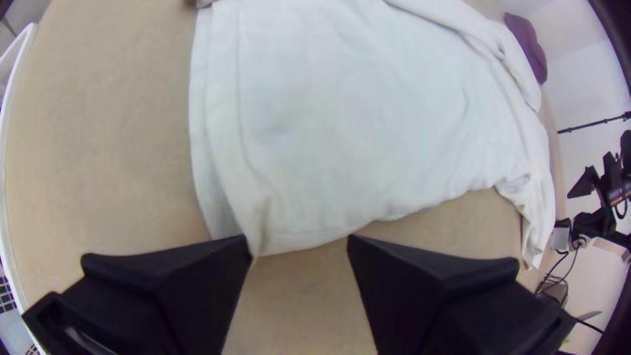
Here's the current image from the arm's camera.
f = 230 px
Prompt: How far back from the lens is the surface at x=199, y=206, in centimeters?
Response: 12.0

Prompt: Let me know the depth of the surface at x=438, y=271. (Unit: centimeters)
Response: 4.6

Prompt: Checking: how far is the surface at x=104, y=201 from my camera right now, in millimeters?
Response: 104

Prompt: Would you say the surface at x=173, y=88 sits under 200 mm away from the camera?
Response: Yes

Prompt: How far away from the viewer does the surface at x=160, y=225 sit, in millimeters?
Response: 113

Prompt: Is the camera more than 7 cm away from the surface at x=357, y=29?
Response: Yes

